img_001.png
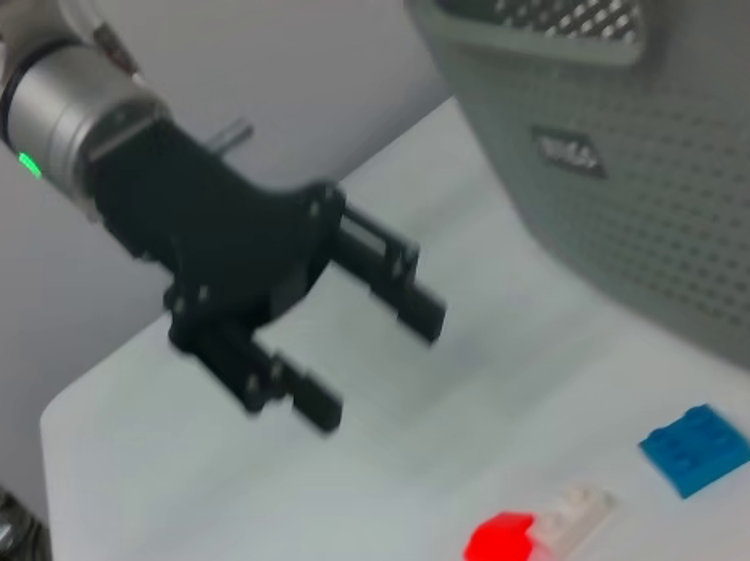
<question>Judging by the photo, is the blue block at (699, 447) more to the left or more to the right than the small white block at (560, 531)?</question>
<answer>Right.</answer>
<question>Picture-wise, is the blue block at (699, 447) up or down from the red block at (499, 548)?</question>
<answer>Up.</answer>
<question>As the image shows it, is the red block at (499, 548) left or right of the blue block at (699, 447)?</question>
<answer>Left.</answer>
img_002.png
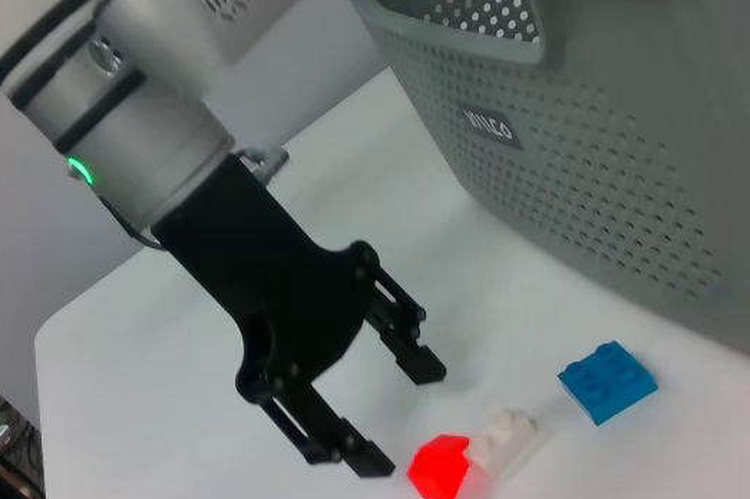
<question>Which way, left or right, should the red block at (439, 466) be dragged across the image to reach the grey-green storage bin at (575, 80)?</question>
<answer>Right.</answer>
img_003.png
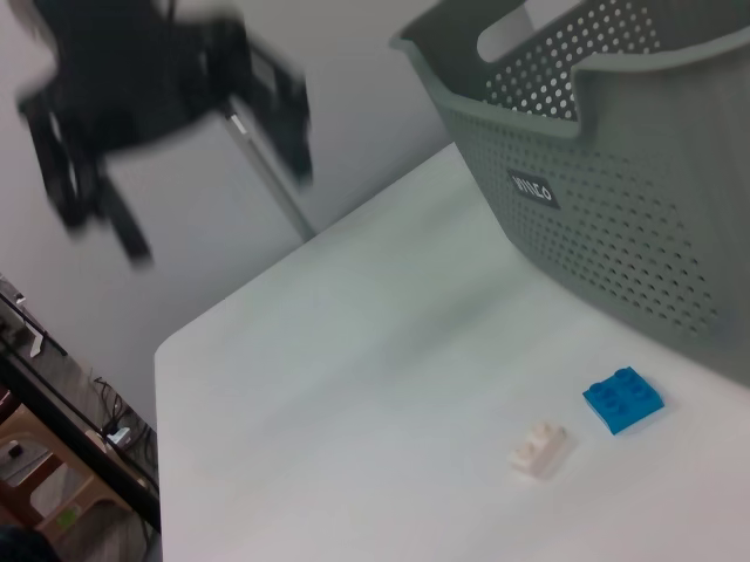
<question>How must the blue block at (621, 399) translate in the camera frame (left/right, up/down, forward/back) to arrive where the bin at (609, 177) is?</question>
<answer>Left by 2.6 cm, then up by 11.1 cm, then back by 6.2 cm.</answer>
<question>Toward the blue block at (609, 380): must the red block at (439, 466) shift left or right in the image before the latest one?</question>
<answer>Right.</answer>
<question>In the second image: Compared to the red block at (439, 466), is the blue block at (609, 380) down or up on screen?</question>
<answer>Up.</answer>
